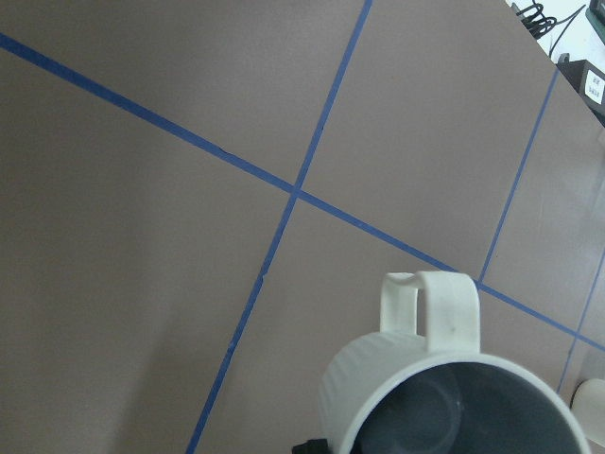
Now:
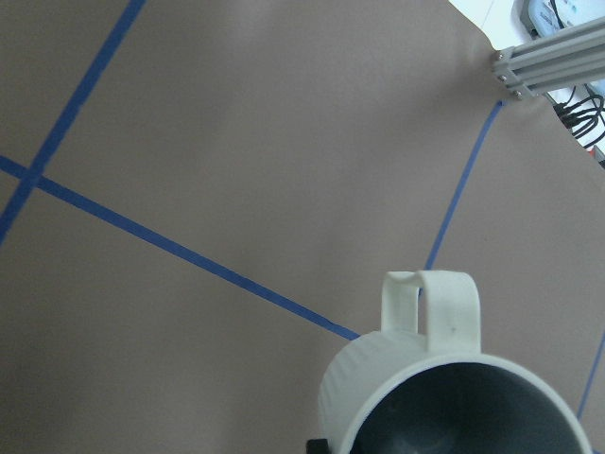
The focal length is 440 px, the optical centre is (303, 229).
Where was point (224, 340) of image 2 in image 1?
[100, 161]
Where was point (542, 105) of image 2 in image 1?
out of view
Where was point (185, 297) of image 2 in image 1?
[46, 109]
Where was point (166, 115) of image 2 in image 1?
out of view
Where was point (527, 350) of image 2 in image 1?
[438, 195]
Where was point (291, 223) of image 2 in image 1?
[167, 35]
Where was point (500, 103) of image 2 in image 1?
out of view
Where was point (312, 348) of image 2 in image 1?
[205, 177]
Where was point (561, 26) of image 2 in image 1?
out of view
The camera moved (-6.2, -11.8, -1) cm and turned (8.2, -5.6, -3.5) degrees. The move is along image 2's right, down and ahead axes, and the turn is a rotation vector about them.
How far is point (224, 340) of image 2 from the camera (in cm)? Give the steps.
Same point in image 1: (100, 161)
Lens distortion: small
Without the rotation = (100, 161) rotated by (-8.2, 5.6, 3.5) degrees = (155, 216)
Disparity in y = 216 − 340 = -124 px
Pixels from centre = 216 − 229 = -13 px
Depth = (focal length × move down − pixels from centre × move ahead) / disparity = (440 × (-11.8) − (-13) × (-1)) / (-124) = (-5192 − 13) / (-124) = -5205 / (-124) = 42.0 cm
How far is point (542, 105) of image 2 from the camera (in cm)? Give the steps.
Same point in image 1: out of view, so can't triangulate
Depth by eye ≈ 60.5 cm
